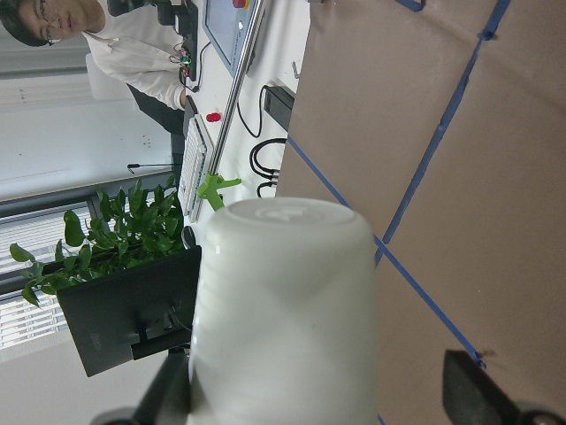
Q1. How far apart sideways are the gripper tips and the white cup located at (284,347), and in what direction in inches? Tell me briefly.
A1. 0.5in left, approximately.

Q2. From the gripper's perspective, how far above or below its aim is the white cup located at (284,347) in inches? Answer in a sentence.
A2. That's 0.9in up, gripper frame.

